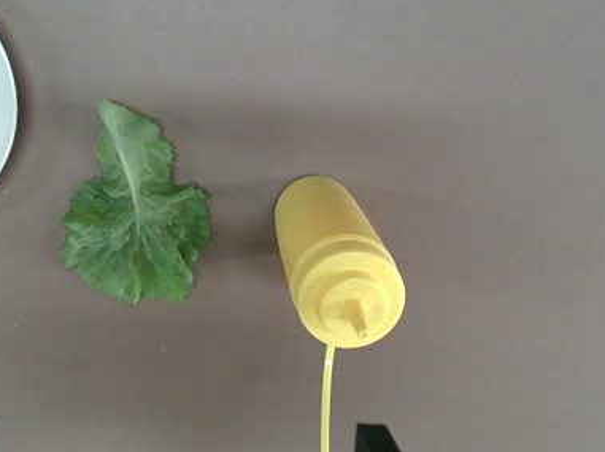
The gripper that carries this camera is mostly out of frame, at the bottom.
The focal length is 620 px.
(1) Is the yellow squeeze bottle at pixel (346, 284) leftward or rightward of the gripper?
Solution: I'd say right.
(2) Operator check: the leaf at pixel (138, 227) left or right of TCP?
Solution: My answer: left.
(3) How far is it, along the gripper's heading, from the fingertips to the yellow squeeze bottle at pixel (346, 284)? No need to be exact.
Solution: 0.17 m forward.
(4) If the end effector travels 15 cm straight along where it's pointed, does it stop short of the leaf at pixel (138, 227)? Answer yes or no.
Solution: Yes.
